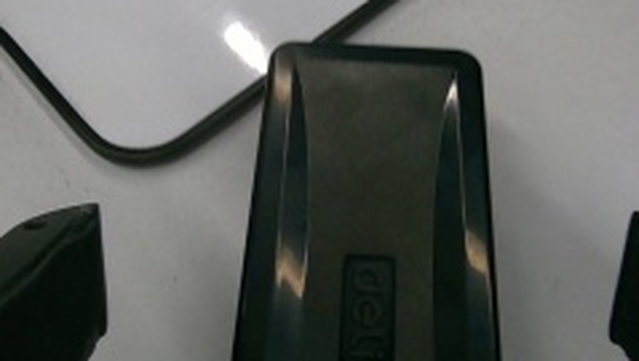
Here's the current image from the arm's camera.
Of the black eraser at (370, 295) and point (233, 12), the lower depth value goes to the black eraser at (370, 295).
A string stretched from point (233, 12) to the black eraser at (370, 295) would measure ten centimetres.
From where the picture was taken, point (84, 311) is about eight centimetres away.
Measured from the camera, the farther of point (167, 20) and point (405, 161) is point (167, 20).
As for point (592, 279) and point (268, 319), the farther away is point (592, 279).
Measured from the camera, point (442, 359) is ten centimetres away.
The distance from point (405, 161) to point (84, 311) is seven centimetres.
